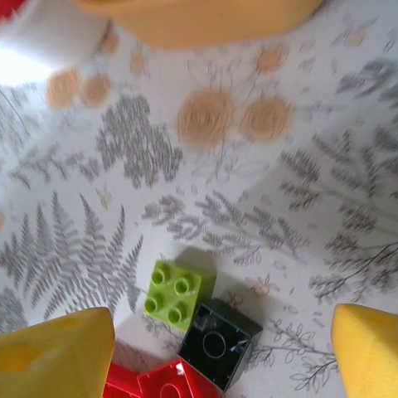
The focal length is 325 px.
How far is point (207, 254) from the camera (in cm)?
19.5
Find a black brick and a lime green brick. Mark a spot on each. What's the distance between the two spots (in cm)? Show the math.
Black brick: pixel (218, 342), depth ≈ 16.1 cm
Lime green brick: pixel (173, 290), depth ≈ 17.9 cm
Difference across the image ≈ 3.2 cm
Depth difference = 17.9 - 16.1 = 1.8 cm
Straight-line distance = sqrt(difference across the image^2 + depth difference^2) = sqrt(3.2^2 + 1.8^2) = 3.7 cm
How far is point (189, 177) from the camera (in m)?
0.208
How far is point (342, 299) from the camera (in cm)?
16.0
